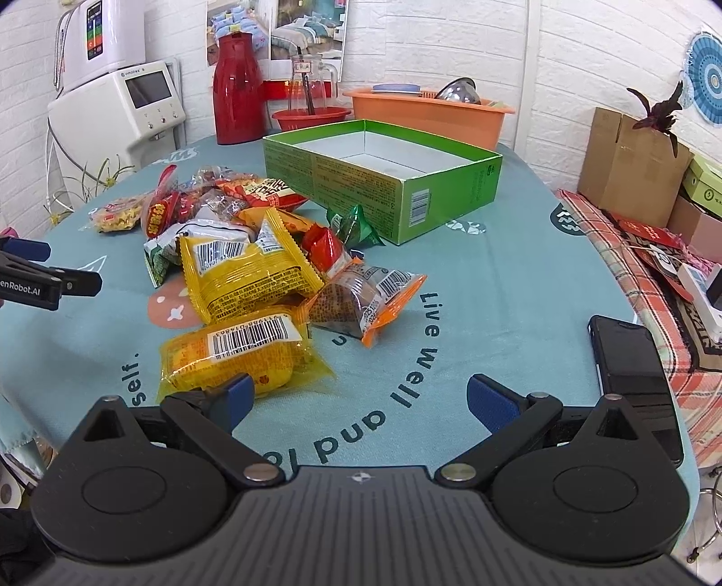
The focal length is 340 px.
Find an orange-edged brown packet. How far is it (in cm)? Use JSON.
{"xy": [366, 299], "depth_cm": 20.9}
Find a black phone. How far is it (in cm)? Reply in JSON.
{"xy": [632, 374], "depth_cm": 18.7}
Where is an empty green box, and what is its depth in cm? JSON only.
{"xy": [384, 180], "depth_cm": 30.4}
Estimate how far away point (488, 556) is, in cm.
3.5
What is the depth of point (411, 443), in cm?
17.2
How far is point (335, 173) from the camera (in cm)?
35.1
